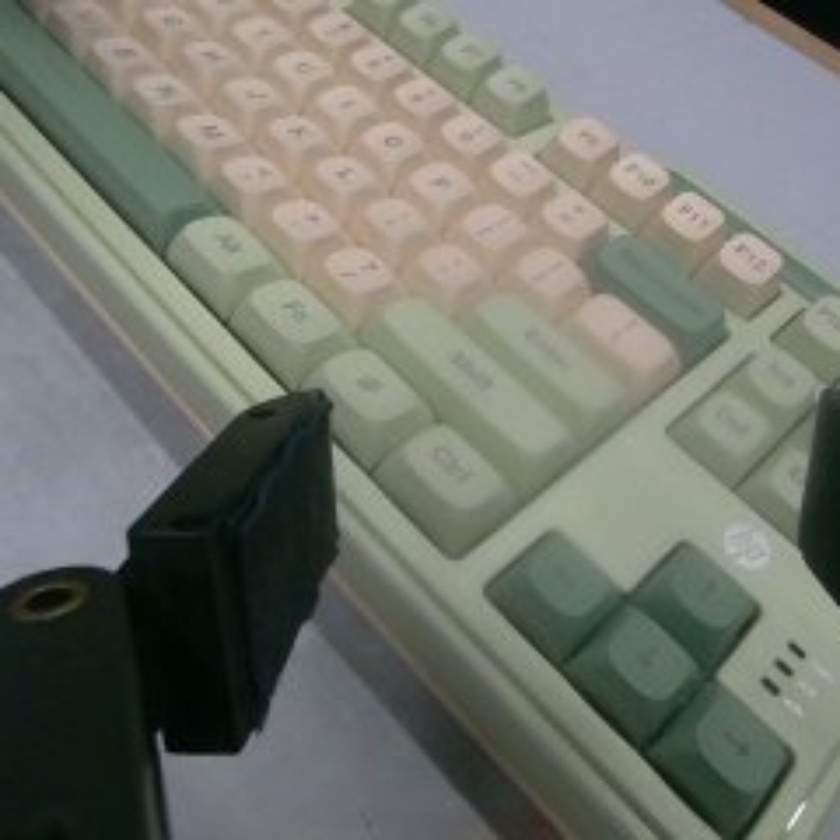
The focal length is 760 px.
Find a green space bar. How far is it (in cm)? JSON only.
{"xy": [138, 176], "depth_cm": 16.9}
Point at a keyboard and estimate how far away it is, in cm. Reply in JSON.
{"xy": [316, 190], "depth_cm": 18.3}
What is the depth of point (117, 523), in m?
0.148
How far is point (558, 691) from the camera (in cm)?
12.7
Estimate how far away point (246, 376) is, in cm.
15.2
